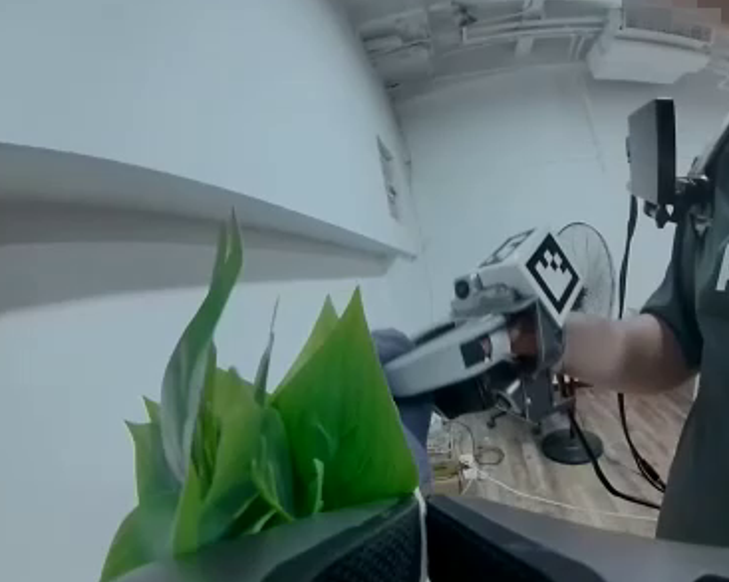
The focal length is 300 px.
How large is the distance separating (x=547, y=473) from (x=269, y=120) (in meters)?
2.161

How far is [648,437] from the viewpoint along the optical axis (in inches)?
53.02

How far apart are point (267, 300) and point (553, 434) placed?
2.123m

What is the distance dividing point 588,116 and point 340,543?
3.343 meters

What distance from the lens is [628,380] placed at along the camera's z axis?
0.762 ft

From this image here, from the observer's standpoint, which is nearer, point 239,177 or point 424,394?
point 424,394

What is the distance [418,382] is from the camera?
0.184m

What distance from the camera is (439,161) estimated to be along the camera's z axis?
8.830 feet

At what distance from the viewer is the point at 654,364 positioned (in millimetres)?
226

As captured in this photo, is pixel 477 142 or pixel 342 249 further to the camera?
pixel 477 142

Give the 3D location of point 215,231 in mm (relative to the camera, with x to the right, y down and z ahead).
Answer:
(-376, -158, 752)

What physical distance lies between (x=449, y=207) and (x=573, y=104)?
1535mm

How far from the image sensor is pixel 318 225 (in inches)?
40.40

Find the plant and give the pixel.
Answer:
(273,432)

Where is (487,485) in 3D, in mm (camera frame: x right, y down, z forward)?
(727, 1171, 1449)

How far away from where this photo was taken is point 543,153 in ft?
7.622

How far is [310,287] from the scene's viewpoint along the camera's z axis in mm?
1160

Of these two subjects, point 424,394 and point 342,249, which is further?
point 342,249
